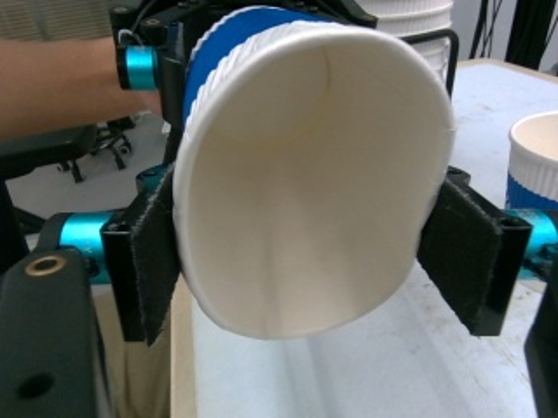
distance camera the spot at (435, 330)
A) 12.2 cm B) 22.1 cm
B
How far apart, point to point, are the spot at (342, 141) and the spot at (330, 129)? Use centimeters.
1.0 cm
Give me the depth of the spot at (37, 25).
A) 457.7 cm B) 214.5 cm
B
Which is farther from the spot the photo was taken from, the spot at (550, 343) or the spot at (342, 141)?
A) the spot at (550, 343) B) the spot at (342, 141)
B
